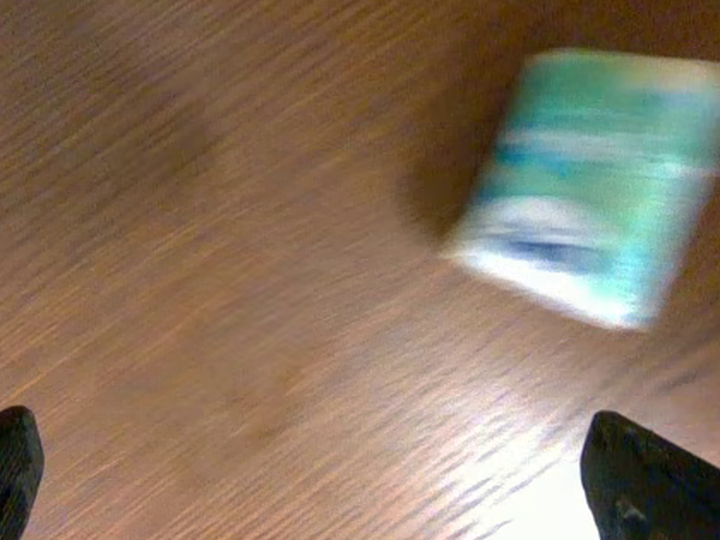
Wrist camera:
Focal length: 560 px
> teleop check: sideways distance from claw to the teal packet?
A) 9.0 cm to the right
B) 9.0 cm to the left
A
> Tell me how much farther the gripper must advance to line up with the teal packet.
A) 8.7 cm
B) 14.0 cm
A
